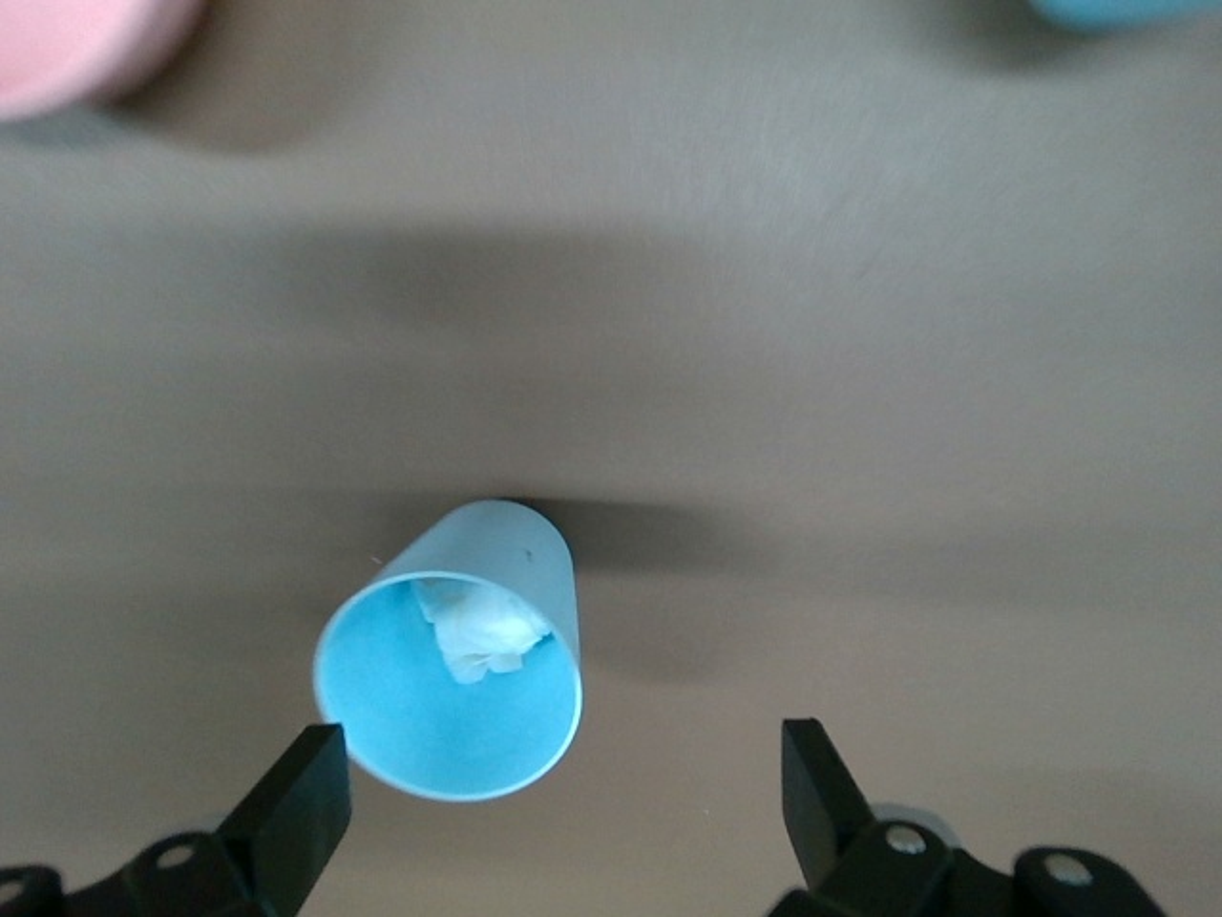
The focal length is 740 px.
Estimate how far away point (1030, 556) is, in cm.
27.3
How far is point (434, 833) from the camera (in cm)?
33.0
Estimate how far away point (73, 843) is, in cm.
34.1
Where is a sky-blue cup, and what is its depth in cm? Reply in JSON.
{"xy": [443, 740], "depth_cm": 24.3}
